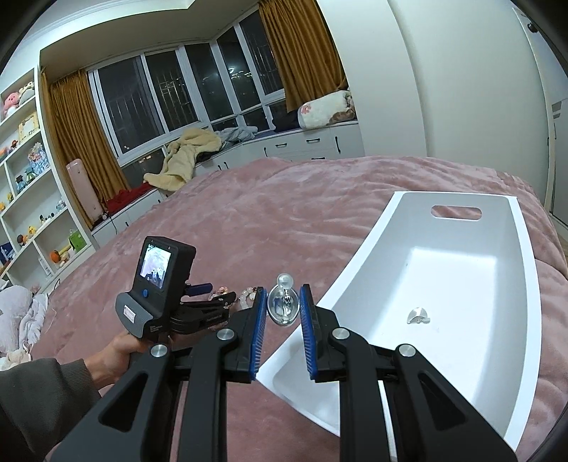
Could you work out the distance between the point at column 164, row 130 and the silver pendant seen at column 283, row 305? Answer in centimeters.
269

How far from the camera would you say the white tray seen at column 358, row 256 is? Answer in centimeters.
20

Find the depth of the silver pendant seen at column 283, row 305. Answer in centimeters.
11

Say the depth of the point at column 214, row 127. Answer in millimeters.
2534

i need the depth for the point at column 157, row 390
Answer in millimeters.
43

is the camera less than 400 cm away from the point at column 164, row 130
yes

